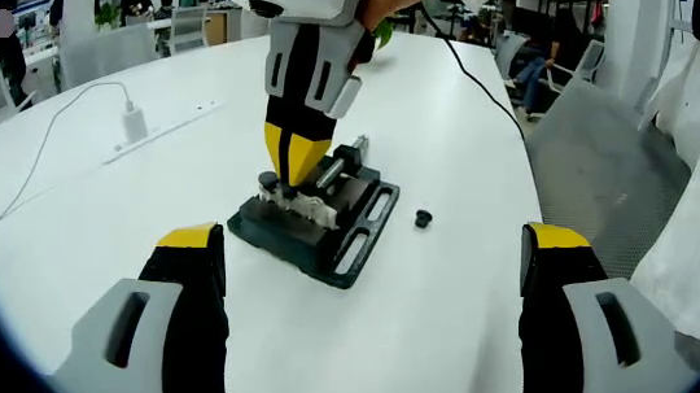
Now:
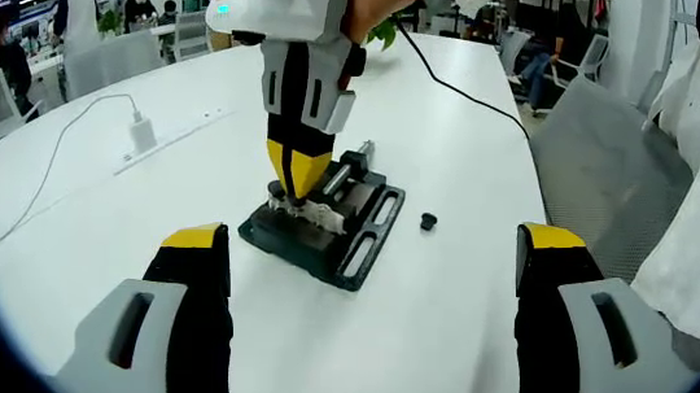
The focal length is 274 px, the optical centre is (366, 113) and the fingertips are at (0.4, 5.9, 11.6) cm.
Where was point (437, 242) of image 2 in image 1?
[432, 240]
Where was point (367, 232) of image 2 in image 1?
[360, 228]
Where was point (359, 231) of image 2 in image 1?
[352, 227]
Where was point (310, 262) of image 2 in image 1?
[301, 258]
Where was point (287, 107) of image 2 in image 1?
[290, 89]
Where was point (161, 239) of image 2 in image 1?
[156, 239]
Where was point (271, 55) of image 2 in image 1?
[280, 36]
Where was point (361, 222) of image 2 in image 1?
[354, 217]
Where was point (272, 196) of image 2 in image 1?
[263, 188]
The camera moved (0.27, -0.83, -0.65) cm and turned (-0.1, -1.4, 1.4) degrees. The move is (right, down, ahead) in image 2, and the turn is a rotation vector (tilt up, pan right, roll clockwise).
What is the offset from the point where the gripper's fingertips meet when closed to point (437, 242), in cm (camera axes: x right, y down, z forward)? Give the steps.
Same point in image 1: (432, 240)
Lens distortion: too large to triangulate
Depth by eye: about 26.8 cm
Right of the camera: about 7.7 cm
Down from the camera: about 14.0 cm
From the fingertips = (right, down, depth) - fingertips = (7.7, 14.0, 26.8) - (0.4, 5.9, 11.6) = (7.3, 8.1, 15.2) cm
Would the fingertips close on that exact spot? no
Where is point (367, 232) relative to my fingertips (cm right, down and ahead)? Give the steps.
Same point in image 1: (360, 228)
Lens distortion: small
Corrected for the turn = (360, 228) rotated by (0.1, 1.4, -1.4) degrees = (370, 227)
Disparity in y = 227 - 232 = -5 px, too small to triangulate
Depth by eye: about 26.6 cm
Right of the camera: about 0.1 cm
Down from the camera: about 12.4 cm
From the fingertips = (right, down, depth) - fingertips = (0.1, 12.4, 26.6) - (0.4, 5.9, 11.6) = (-0.3, 6.5, 15.0) cm
Would the fingertips close on that exact spot? no
